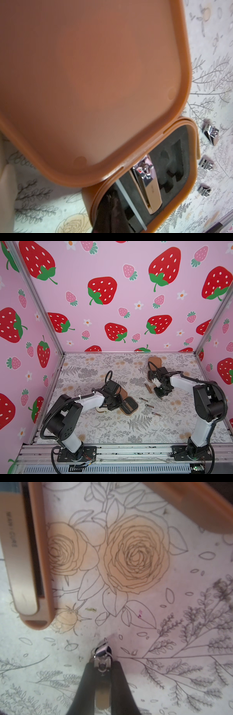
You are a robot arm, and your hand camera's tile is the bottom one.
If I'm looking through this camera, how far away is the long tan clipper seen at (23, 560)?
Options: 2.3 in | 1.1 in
2.3 in
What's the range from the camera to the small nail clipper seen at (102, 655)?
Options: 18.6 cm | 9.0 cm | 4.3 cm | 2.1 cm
9.0 cm
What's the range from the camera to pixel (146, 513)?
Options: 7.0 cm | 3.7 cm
7.0 cm
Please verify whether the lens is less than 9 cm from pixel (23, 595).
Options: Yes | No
Yes
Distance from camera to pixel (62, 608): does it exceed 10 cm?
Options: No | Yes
No
